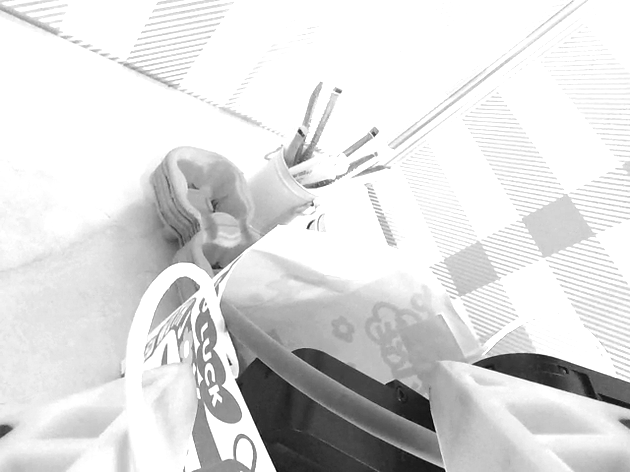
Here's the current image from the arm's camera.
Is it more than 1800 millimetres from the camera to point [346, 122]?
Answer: nope
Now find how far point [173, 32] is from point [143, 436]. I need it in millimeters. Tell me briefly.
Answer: About 626 millimetres apart.
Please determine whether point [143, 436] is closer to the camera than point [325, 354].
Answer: yep
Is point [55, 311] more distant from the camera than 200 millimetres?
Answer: yep
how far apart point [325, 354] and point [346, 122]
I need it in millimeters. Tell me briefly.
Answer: Roughly 740 millimetres.
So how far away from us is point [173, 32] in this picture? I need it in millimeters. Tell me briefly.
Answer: Roughly 565 millimetres.
